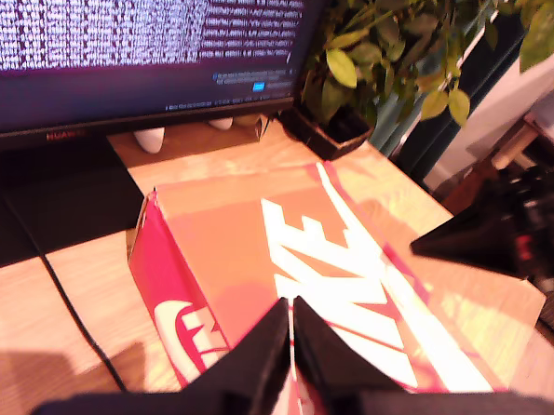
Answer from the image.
Tell me: the lid at <232, 239> or the spot at pixel <244, 38>, which is nearer the camera? The lid at <232, 239>
Find the distance between the spot at pixel <174, 2> and the camera. About 34.7 centimeters
Does the gap between the lens and the spot at pixel <424, 261> exceed 42 centimeters? True or false? True
Distance of the spot at pixel <234, 2> from the lens? About 38.1 centimeters
